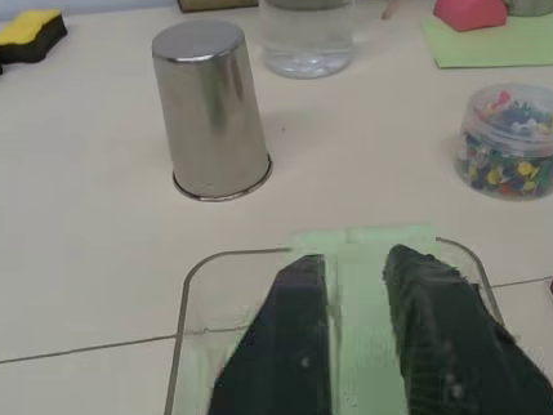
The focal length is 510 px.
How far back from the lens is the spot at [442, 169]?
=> 12.1 in
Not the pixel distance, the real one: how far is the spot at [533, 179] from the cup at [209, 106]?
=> 7.0 in
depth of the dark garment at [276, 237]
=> no dark garment in view
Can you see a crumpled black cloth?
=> no
